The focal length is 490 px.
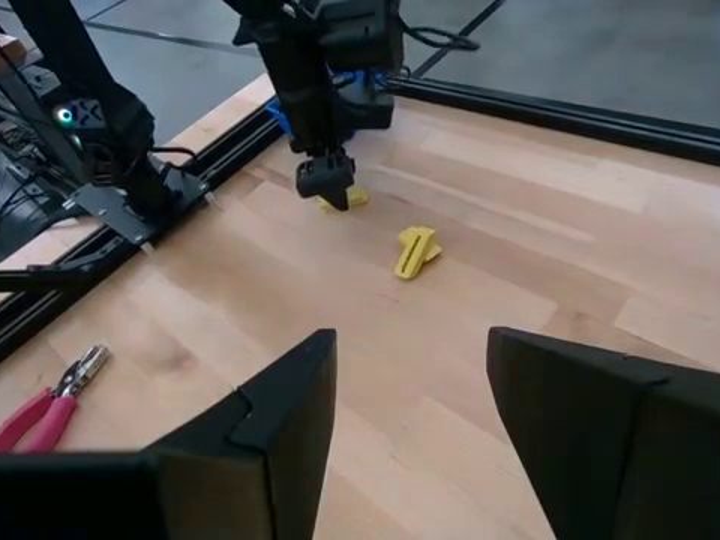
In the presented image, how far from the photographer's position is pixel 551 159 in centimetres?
57.7

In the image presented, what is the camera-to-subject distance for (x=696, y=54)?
7.002 feet

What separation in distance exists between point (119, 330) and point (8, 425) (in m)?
0.13

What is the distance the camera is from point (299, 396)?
73 mm

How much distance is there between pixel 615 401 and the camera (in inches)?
2.54

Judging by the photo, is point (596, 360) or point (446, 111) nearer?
point (596, 360)

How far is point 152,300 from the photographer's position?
0.58 meters

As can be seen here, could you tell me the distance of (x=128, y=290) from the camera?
603mm

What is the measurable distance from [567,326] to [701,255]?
0.486 ft

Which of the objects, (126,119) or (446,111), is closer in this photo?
(126,119)

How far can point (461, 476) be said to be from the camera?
36.9cm

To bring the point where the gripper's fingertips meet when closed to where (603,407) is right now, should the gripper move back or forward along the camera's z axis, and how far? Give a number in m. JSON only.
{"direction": "back", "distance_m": 0.043}

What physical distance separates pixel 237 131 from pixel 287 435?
0.74m

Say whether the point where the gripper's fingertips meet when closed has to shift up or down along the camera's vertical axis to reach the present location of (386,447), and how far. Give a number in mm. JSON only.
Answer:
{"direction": "down", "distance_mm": 127}

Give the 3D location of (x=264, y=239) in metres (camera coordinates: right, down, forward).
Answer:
(-0.117, -0.038, 0.604)

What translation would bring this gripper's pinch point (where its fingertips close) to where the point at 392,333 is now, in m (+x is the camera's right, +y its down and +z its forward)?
(0.018, 0.043, 0.361)

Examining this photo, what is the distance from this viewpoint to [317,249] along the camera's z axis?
0.57 m

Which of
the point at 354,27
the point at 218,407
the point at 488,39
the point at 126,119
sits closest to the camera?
the point at 218,407

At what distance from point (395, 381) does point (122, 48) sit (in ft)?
13.61

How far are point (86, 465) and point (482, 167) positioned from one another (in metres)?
0.61

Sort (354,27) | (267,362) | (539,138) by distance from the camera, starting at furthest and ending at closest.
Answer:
(539,138) > (267,362) > (354,27)

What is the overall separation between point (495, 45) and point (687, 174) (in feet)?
7.83

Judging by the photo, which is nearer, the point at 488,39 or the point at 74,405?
the point at 74,405

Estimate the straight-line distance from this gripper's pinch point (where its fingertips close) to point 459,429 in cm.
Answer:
31.3

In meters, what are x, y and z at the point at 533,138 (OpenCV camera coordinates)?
(0.220, -0.167, 0.612)

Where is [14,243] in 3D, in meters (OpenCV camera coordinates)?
(-1.378, -0.105, 1.967)

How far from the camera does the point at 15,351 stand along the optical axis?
1.900 feet
